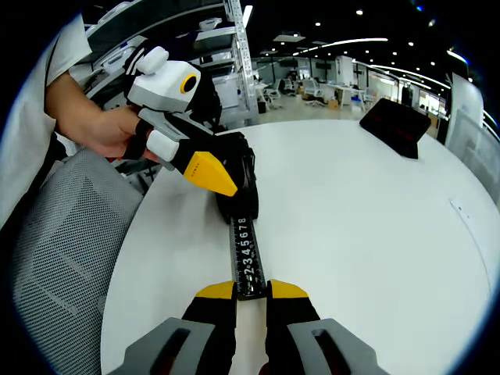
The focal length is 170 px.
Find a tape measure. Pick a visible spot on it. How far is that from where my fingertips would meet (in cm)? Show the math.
Where the fingertips would meet: pixel (257, 273), depth ≈ 12.5 cm
Tape measure: pixel (248, 273), depth ≈ 11.7 cm
Forward = object depth - fingertip depth = 11.7 - 12.5 = -0.8 cm
Right of the fingertips ≈ -0.7 cm
Down from the fingertips ≈ -0.4 cm
Total distance = √(forward² + right² + down²) = √((-0.8)² + (-0.7)² + (-0.4)²) = 1.1 cm
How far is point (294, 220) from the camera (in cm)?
18.1
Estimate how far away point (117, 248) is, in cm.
18.5
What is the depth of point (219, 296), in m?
0.081
